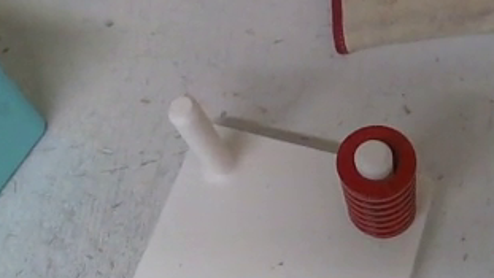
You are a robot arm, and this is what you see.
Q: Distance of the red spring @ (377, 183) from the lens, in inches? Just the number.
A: 9.0
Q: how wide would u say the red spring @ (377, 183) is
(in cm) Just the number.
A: 2.7
